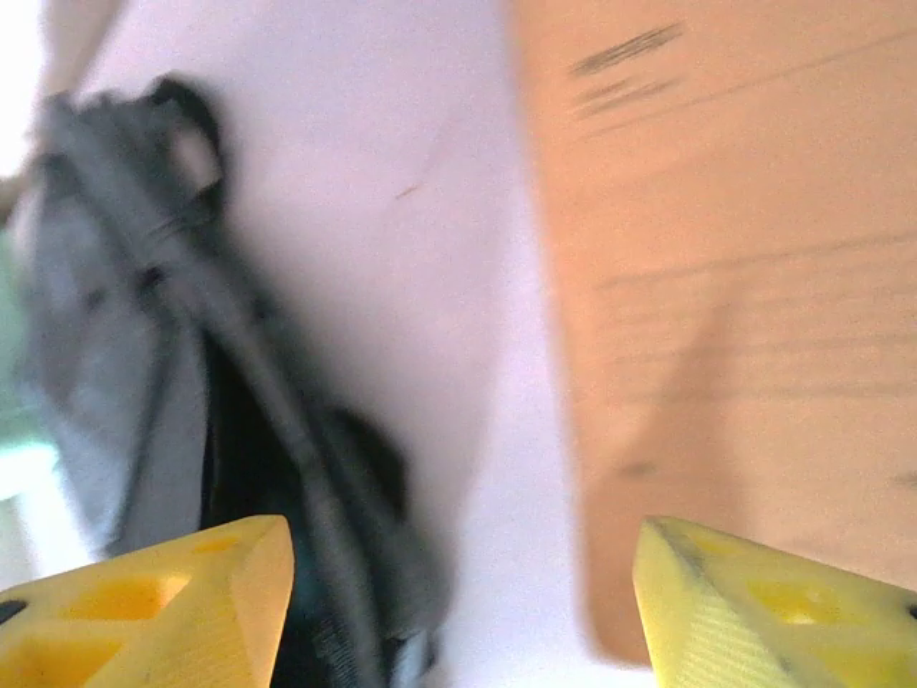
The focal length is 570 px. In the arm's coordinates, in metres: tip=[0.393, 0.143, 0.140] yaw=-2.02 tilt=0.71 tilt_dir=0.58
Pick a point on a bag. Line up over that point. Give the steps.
Bag: at (182, 416)
Where the gripper would land: (673, 408)
Gap right in the picture ≈ -0.247 m
Gap up in the picture ≈ -0.033 m
Picture right, in the arm's axes = (cos(yaw), sin(yaw)) = (cos(-2.02), sin(-2.02)) = (-0.434, -0.901)
Picture up, in the arm's axes = (-sin(yaw), cos(yaw)) = (0.901, -0.434)
Move = gap right × picture right + gap up × picture up = -0.247 × (-0.434, -0.901) + (-0.033) × (0.901, -0.434) = (0.077, 0.237) m
Target = tip + move = (0.393, 0.143) + (0.077, 0.237) = (0.470, 0.380) m
Distance to move = √(0.077² + 0.237²) = 0.249 m
Lined up before moving (within 0.02 m)? 0.249 ≥ 0.02, so no
